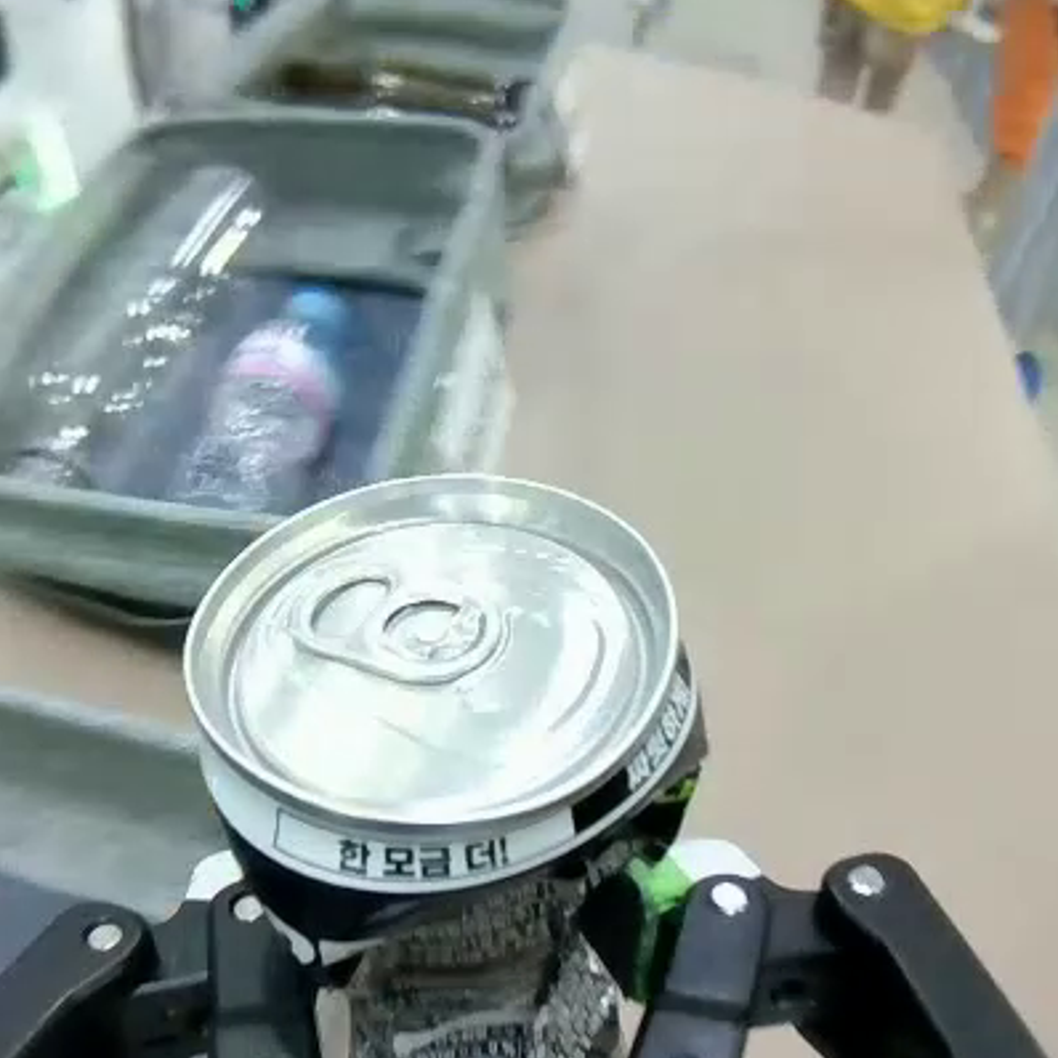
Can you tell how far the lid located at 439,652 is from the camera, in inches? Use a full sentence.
The lid located at 439,652 lies at roughly 3.9 inches from the camera.
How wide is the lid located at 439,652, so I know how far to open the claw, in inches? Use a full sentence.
The real width of the lid located at 439,652 is roughly 2.0 inches.
